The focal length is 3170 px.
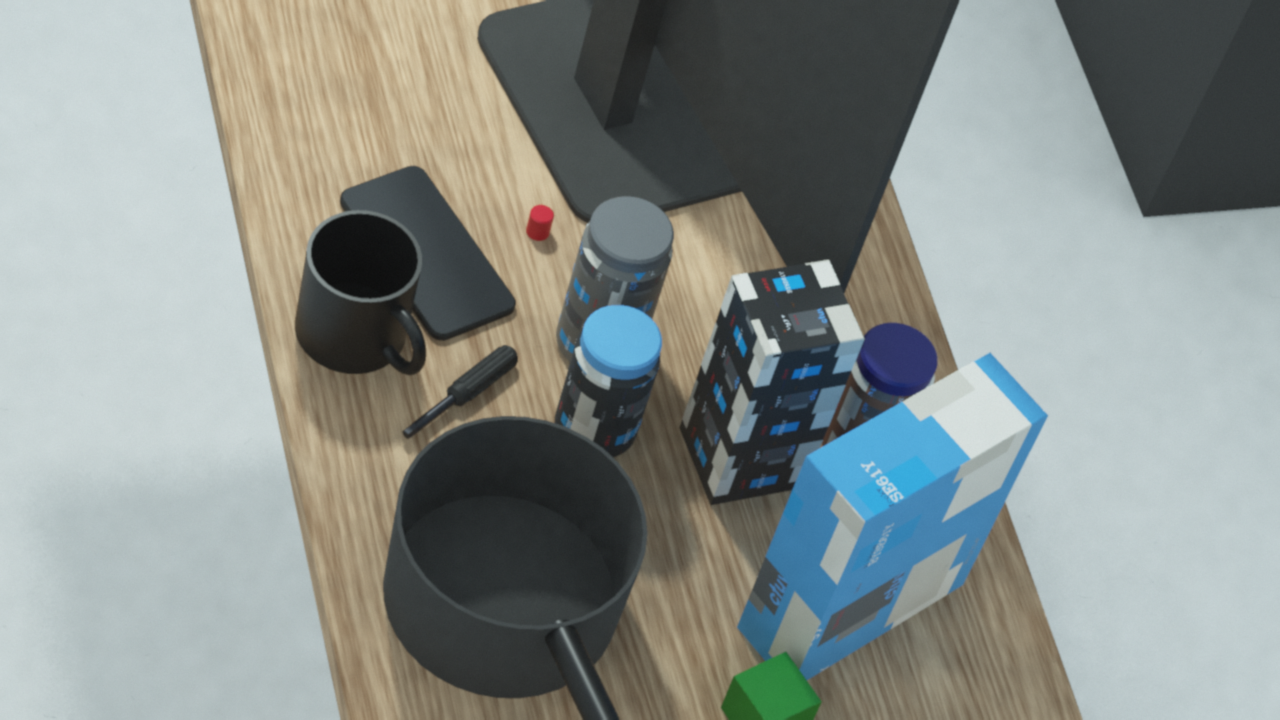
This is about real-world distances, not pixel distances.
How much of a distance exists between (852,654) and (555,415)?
275 mm

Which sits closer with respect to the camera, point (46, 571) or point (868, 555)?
point (868, 555)

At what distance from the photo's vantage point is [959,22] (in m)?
3.832

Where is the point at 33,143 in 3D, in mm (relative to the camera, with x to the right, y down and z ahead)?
(-661, -236, 3460)

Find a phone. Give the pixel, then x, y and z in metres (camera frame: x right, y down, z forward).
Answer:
[446, 252], at (-0.144, -0.080, 2.354)

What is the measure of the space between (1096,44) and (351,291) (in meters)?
1.671

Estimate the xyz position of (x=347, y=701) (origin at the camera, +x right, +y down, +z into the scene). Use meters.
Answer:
(-0.196, 0.229, 2.125)

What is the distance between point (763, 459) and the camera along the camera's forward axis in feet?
7.361

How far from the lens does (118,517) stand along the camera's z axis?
3201 millimetres

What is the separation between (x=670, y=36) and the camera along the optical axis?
2364 millimetres

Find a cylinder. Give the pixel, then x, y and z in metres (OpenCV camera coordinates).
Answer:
(539, 222), at (-0.075, -0.103, 2.369)

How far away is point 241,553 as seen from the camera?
3.203 metres

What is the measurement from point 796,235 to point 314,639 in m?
1.064

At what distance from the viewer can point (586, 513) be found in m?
2.220

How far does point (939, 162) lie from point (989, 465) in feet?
5.318

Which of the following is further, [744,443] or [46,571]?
[46,571]

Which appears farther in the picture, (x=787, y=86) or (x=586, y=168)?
(x=586, y=168)

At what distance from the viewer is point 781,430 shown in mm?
2218

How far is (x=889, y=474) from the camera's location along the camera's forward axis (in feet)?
6.728
